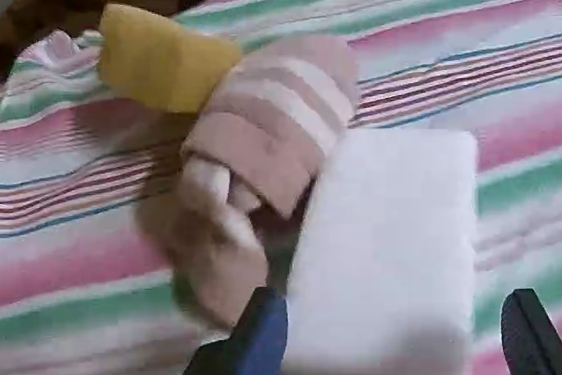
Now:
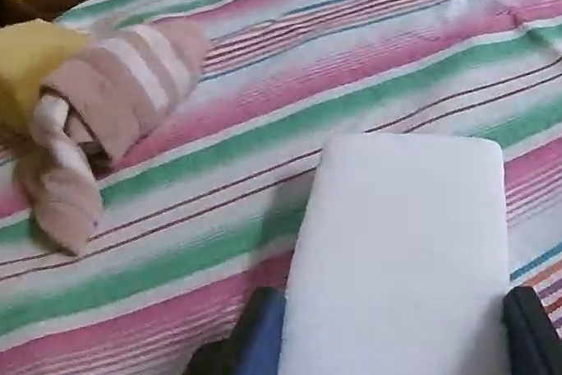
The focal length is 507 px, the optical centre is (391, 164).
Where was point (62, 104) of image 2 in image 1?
[223, 172]
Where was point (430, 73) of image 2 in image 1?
out of view
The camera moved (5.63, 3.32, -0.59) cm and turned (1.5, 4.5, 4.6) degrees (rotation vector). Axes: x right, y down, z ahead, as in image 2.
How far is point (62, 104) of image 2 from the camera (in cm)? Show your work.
Same point in image 1: (223, 172)
Lens distortion: too large to triangulate
Depth by eye: about 16.0 cm
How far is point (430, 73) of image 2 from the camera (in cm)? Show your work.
Same point in image 1: out of view, so can't triangulate
Depth by eye: about 21.0 cm
